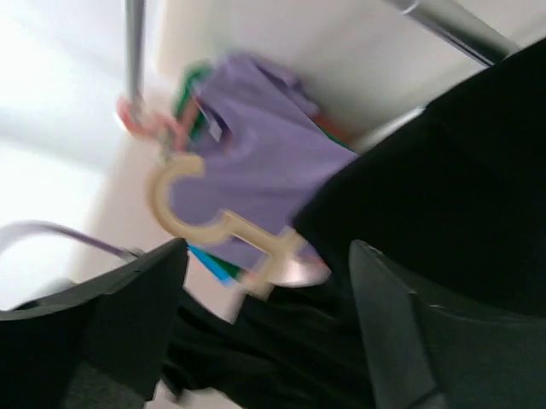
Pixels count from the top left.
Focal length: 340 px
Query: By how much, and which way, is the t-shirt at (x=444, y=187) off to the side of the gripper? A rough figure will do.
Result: Right 5 in.
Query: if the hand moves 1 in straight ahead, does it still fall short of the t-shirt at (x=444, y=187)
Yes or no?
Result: Yes.
